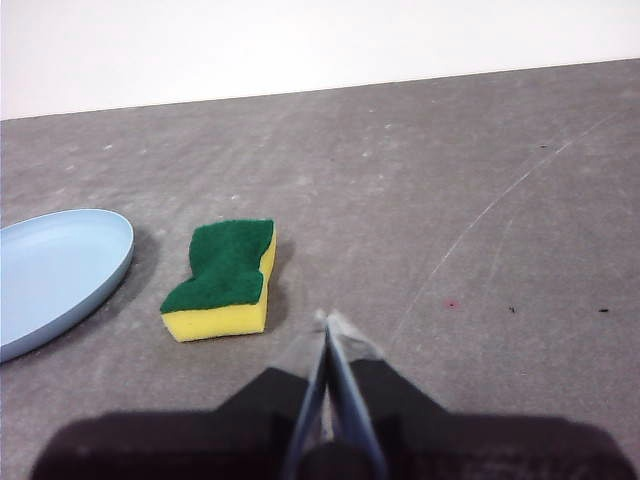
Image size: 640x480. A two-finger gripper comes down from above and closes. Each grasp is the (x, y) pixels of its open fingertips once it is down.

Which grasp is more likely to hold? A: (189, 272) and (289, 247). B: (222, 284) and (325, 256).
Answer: A

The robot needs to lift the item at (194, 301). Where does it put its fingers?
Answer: [[182, 280], [289, 263]]

